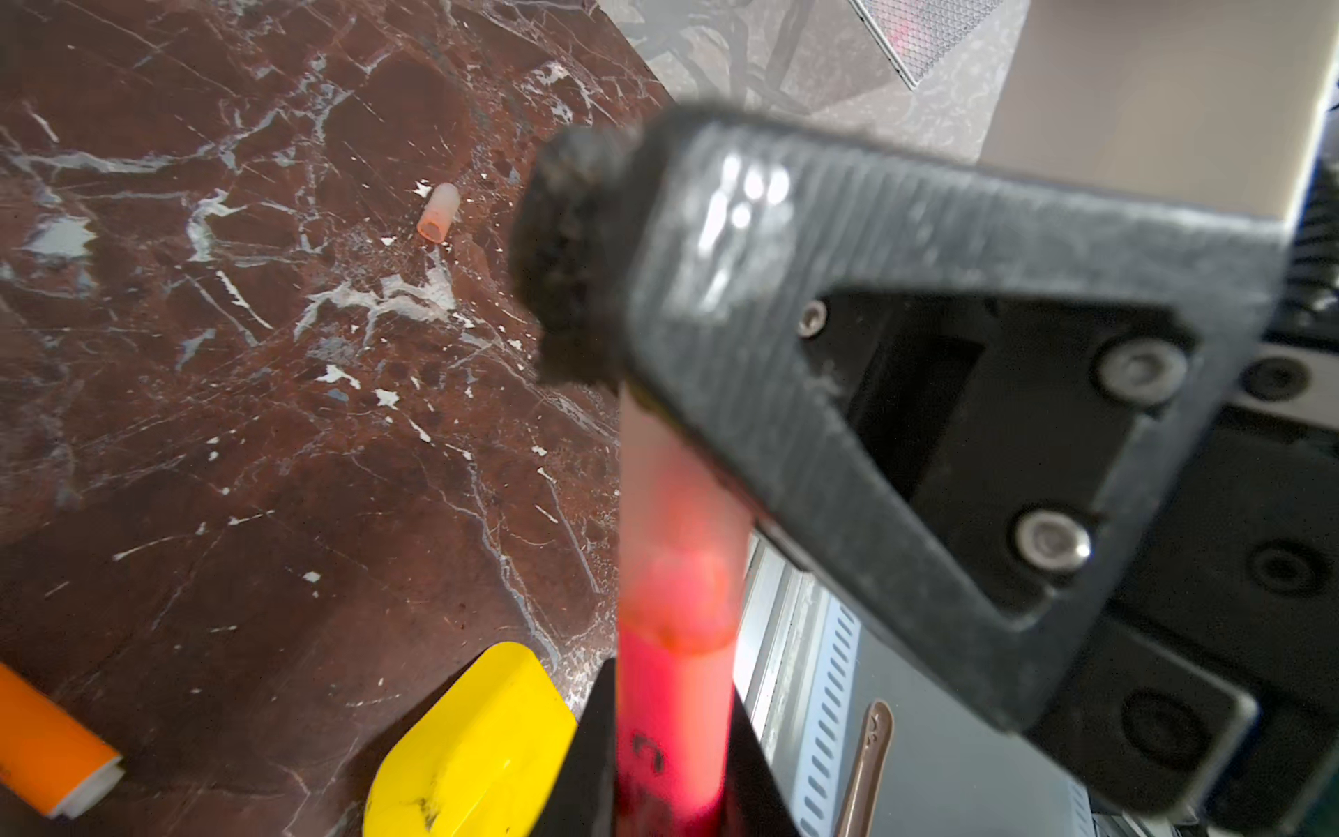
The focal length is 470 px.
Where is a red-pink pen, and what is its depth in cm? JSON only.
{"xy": [671, 732], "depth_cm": 6.3}
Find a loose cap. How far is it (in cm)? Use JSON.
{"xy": [439, 213], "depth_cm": 28.7}
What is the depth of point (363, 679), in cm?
18.8
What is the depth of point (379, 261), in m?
0.264
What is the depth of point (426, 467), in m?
0.235
